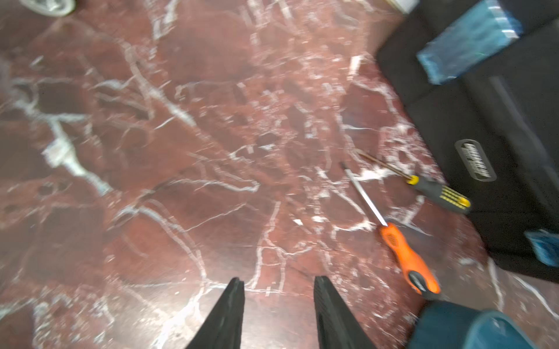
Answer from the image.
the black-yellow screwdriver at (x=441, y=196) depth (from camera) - 28.0 centimeters.
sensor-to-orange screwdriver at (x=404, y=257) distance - 24.9 centimeters.
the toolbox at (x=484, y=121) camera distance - 23.3 centimeters.
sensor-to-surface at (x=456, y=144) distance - 27.5 centimeters.
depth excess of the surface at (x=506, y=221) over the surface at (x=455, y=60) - 4.6 centimeters.
